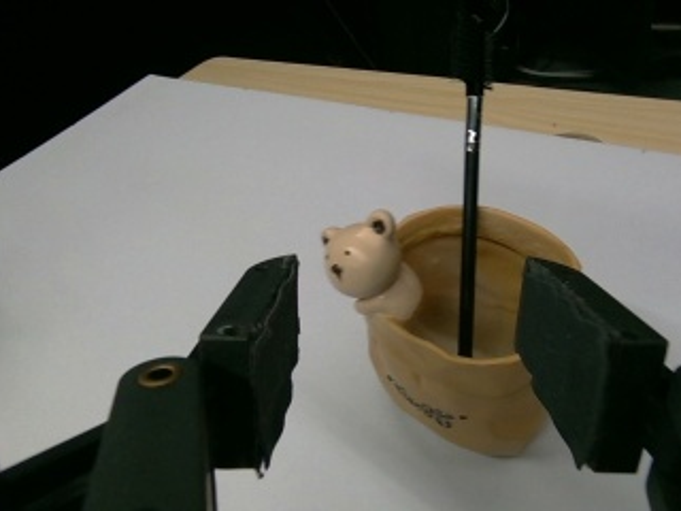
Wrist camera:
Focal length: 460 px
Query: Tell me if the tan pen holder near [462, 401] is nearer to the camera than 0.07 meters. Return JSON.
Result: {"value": false}
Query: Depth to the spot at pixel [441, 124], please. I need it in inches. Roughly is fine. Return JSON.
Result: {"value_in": 14}
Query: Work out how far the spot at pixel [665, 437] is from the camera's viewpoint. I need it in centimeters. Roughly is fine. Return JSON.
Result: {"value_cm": 6}
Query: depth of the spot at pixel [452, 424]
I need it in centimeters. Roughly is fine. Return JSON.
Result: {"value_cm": 17}
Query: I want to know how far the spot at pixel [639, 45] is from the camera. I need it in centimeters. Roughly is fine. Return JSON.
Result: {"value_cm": 128}
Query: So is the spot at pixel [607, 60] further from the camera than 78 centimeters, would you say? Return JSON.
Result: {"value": true}
